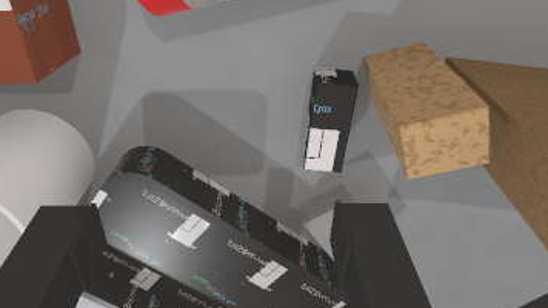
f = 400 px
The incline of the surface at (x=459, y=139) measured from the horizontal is 0 degrees.
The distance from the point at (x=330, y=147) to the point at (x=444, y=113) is 7.8 centimeters.
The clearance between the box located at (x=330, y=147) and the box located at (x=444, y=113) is 0.7 centimeters.
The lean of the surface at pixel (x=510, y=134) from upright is 0 degrees.
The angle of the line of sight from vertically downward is 32 degrees.
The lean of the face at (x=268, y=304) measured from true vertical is 90 degrees.
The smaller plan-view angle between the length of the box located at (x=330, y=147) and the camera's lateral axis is 85 degrees.
